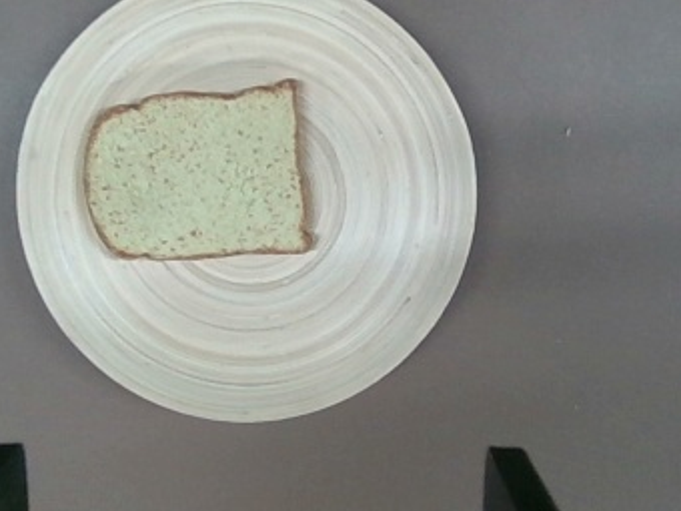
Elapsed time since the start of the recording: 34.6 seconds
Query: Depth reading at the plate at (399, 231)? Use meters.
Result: about 0.534m
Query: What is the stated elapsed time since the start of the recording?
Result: 34.6 seconds
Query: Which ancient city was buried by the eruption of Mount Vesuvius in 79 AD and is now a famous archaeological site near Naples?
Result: Pompeii
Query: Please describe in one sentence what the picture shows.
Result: The picture shows a slice of bread with a brown crust on a round, pale plate with a ringed pattern, set on a plain grey-brown surface, with two dark gripper fingers visible at the bottom edge.
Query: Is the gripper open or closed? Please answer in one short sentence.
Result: The gripper is open.
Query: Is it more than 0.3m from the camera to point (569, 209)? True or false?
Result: true
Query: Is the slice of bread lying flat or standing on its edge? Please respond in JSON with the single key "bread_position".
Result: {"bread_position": "lying flat"}
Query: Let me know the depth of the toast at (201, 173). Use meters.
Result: about 0.505m
